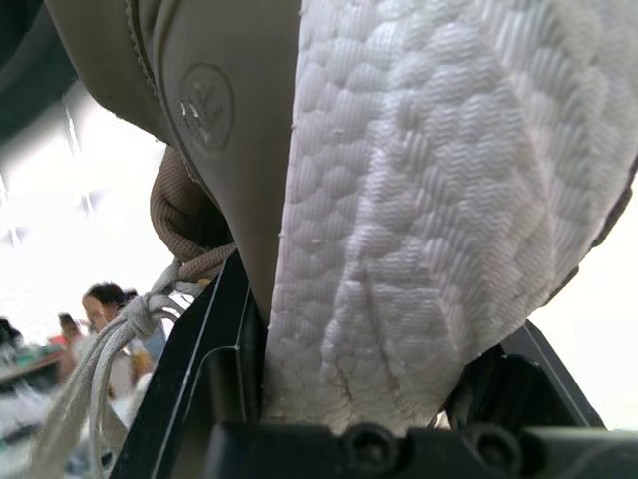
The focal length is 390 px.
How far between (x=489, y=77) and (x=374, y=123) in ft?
0.07

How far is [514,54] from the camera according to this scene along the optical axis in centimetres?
6.4

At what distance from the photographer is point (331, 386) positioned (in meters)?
0.07

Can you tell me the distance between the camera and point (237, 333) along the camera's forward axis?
0.210 ft

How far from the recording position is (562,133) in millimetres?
69

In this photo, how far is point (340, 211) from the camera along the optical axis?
6.2 centimetres

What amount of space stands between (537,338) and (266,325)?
4.7 centimetres

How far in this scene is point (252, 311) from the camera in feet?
0.23

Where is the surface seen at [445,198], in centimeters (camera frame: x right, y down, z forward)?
(2.2, -0.7, 6.9)

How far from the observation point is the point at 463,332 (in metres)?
0.06

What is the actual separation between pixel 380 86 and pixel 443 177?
0.75 inches

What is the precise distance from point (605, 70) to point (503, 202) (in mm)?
28

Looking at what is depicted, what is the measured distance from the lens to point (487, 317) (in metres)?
0.06

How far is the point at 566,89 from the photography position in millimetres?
67

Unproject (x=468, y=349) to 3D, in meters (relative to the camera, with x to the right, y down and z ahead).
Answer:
(0.024, 0.018, 0.063)

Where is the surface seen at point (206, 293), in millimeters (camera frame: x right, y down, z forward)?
(-21, 10, 73)

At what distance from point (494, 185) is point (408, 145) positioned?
1.7 centimetres
